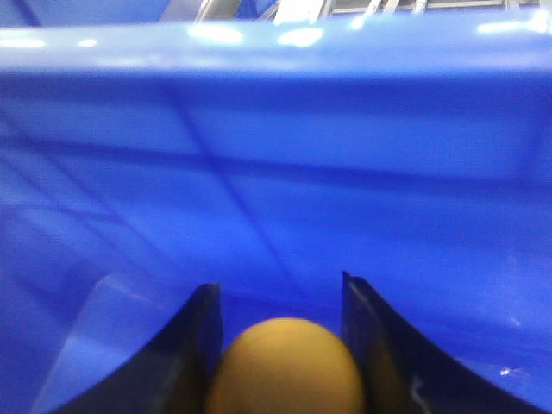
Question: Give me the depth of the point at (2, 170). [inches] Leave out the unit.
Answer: 6.5

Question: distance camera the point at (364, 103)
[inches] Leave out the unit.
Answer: 3.4

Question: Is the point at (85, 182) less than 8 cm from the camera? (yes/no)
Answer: no

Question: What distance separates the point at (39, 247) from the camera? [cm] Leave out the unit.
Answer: 22.3

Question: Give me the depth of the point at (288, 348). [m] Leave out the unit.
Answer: 0.096

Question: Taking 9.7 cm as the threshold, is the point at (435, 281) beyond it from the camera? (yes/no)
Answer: yes

